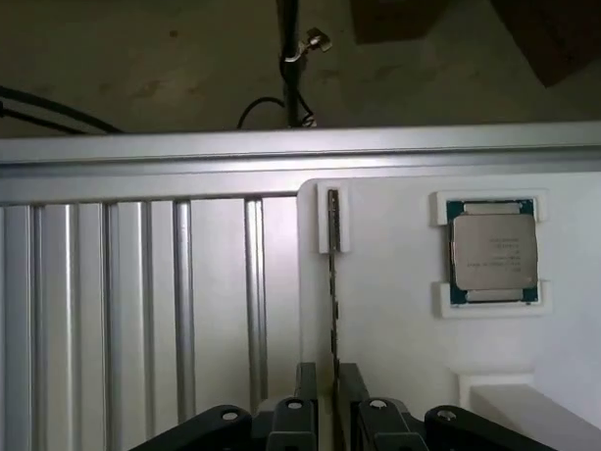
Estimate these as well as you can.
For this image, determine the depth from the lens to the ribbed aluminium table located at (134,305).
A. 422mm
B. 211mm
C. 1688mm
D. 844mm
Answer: B
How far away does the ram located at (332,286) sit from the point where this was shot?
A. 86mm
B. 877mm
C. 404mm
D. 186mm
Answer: D
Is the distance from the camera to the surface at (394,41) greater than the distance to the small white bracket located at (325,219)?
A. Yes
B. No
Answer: A
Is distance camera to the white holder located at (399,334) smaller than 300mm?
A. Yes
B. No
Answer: A
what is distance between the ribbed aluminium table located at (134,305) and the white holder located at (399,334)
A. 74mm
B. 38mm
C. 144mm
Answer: C
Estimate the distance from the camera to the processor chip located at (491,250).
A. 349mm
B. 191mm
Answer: B
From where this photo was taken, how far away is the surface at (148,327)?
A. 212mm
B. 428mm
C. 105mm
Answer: A
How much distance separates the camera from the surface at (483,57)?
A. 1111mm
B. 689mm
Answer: A
